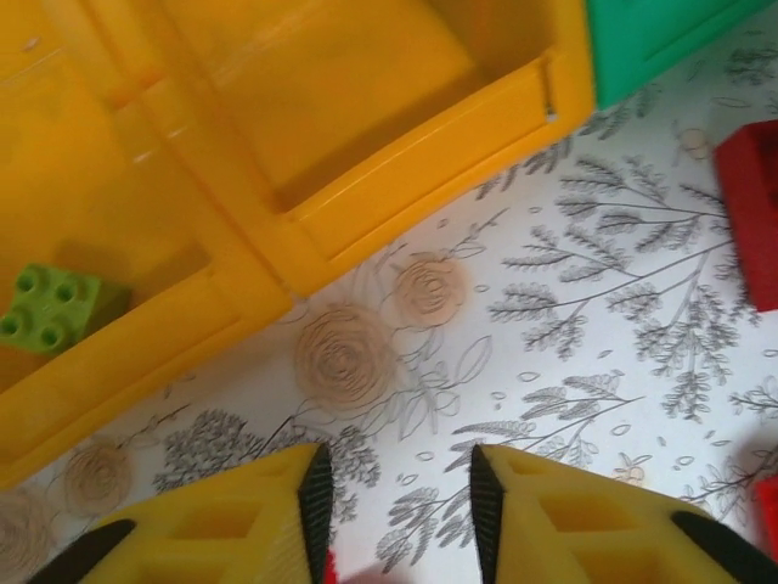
TCP delta to the red lego seen at (747,157): right 4.8 in; up 1.7 in; forward 3.9 in
the lime green brick seen at (61,307) sideways distance from gripper: left 4.8 in
the lime green brick seen at (61,307) forward offset from the fingertips along the gripper's pointing direction: 3.2 in
